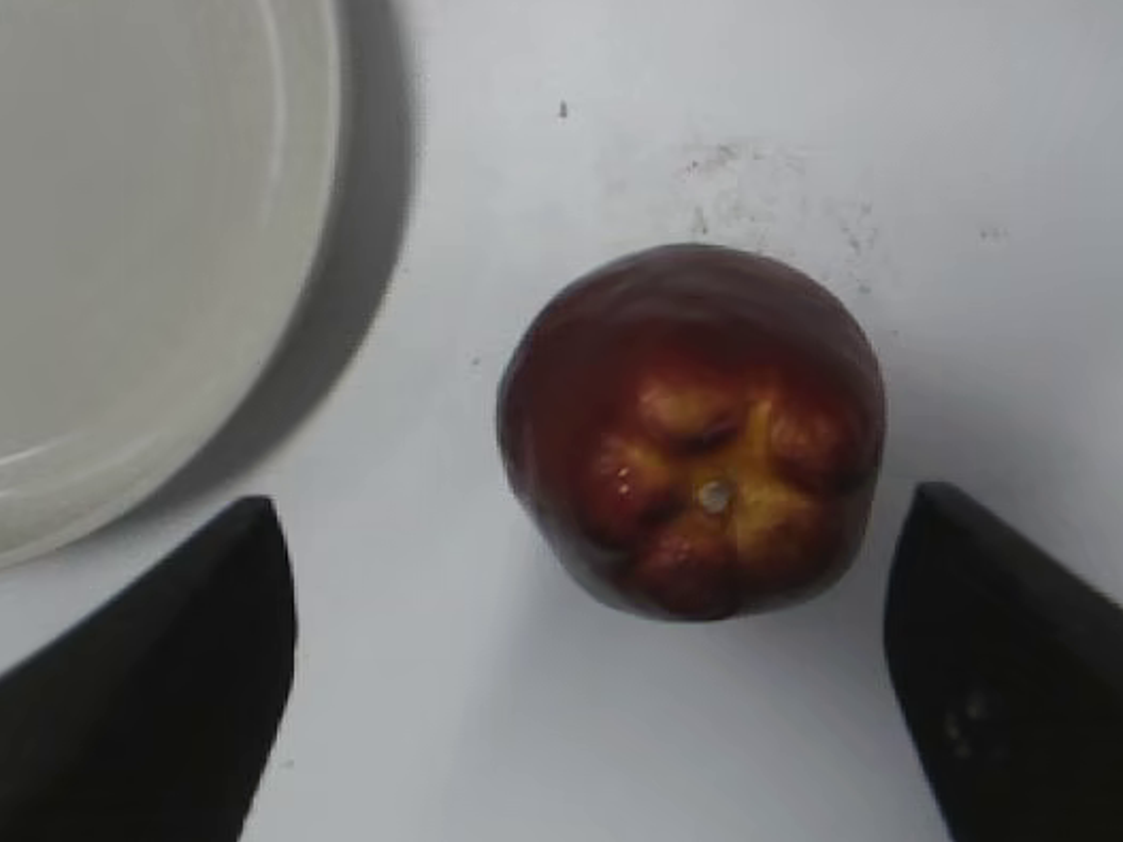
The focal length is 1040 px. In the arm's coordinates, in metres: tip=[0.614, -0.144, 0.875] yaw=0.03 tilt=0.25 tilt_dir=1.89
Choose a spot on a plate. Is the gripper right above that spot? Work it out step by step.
Plate: at (128, 47)
Where the gripper would land: (608, 484)
Error right in the picture ≈ -0.070 m
Error up in the picture ≈ 0.063 m
Picture right, in the arm's axes = (cos(yaw), sin(yaw)) = (cos(0.03), sin(0.03)) = (1.000, 0.030)
Picture up, in the arm's axes = (-sin(yaw), cos(yaw)) = (-0.030, 1.000)
Move = error right · picture right + error up · picture up = -0.070 · (1.000, 0.030) + 0.063 · (-0.030, 1.000) = (-0.072, 0.061) m
Target = tip + move = (0.614, -0.144) + (-0.072, 0.061) = (0.542, -0.083) m
Distance to move = √((-0.072)² + 0.061²) = 0.094 m
Lined up (within 0.02 m)? 0.094 ≥ 0.02, so no
